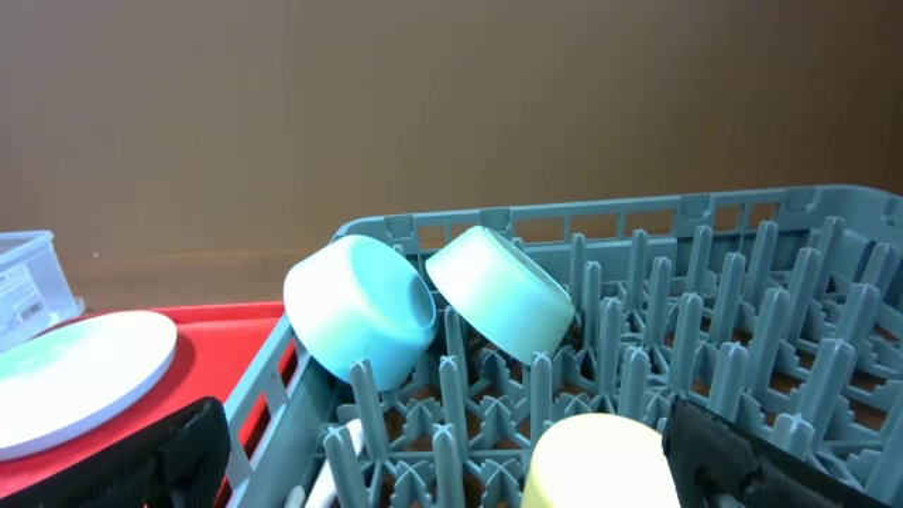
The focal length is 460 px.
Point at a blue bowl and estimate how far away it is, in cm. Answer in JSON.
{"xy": [360, 311], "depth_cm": 29.5}
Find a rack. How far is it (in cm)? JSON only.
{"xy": [706, 212], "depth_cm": 43.0}
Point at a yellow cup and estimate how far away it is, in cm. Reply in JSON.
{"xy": [593, 459], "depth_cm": 16.5}
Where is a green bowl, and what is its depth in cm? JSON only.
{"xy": [501, 289], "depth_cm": 30.1}
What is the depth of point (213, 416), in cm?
8.9
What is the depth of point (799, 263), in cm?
34.4
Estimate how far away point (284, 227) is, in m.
0.648
